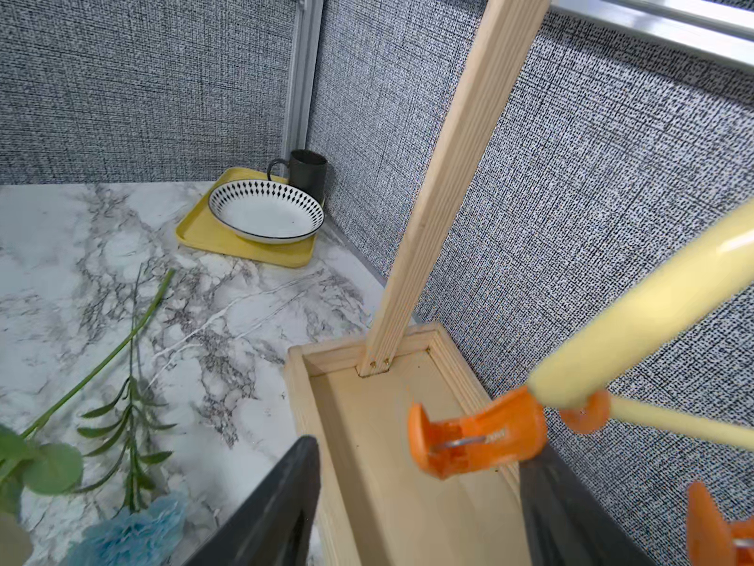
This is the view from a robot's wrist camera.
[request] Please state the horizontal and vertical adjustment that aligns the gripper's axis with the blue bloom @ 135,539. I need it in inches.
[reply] Shift 8.3 in to the left and 7.1 in down.
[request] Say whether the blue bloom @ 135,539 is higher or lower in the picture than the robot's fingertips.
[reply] In the picture, the blue bloom @ 135,539 appears lower than the robot's fingertips.
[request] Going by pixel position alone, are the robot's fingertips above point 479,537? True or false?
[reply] True.
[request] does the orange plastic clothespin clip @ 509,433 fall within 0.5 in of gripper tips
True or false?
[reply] false
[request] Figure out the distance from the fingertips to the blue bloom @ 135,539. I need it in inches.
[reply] Around 11.2 in, I'd say.
